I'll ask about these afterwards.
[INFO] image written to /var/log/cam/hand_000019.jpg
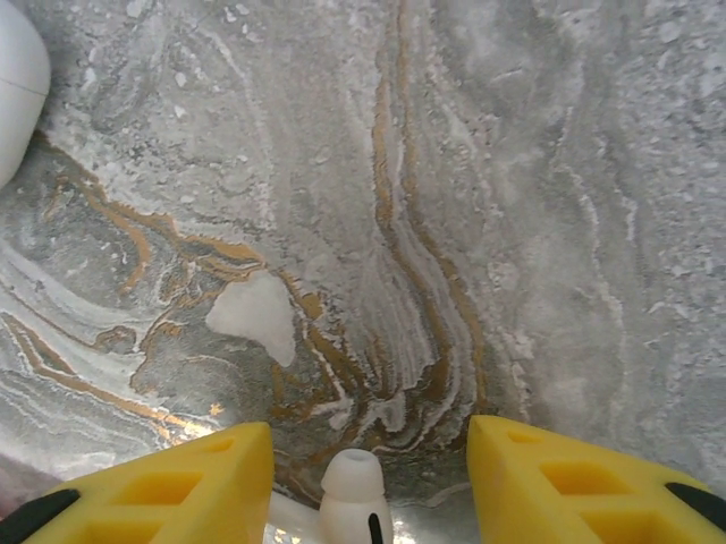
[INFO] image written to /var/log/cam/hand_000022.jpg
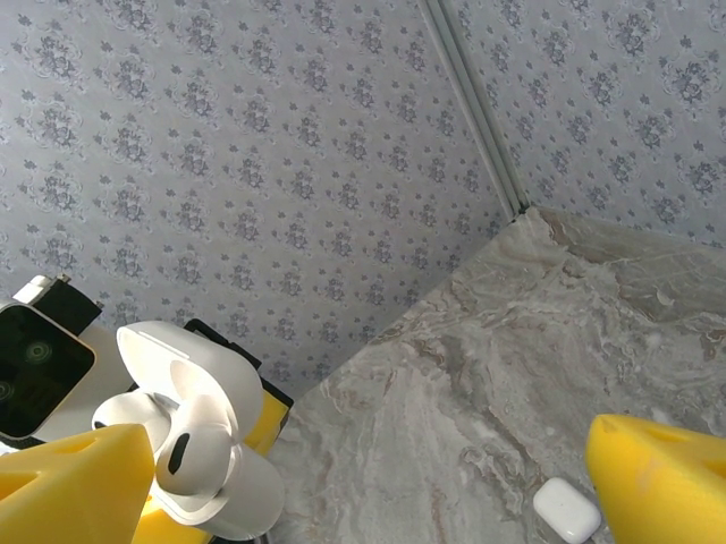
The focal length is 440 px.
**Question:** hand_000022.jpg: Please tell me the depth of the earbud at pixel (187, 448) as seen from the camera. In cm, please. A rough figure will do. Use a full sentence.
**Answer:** The earbud at pixel (187, 448) sits 9 cm from the camera.

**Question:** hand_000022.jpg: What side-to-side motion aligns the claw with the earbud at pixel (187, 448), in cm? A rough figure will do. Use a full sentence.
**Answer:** The lateral move that lines the hand up with the earbud at pixel (187, 448) is 4 cm left.

